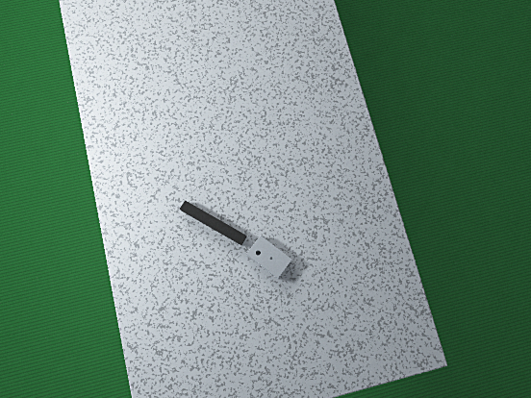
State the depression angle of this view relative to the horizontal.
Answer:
76 degrees
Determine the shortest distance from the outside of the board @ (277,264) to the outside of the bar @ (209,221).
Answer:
16 millimeters
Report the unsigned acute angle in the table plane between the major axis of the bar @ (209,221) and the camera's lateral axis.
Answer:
30 degrees
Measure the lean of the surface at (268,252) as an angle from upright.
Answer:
89 degrees
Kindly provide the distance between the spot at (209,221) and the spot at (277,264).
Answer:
135 millimeters
